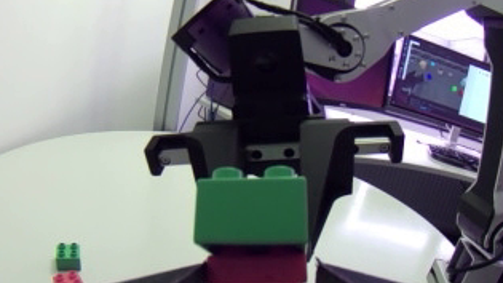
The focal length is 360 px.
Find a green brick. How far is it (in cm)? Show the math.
Location: (251, 208)
Edges: (196, 206), (305, 205)
Size in the image = sqrt((305 - 196)^2 + (206 - 205)^2) = 109 px
Real size: about 3.0 cm
Depth = focal length * real size / size in the image = 360 * 3.0 / 109 = 9.9 cm
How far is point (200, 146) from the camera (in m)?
0.198
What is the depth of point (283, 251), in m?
0.108
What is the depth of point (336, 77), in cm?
31.4
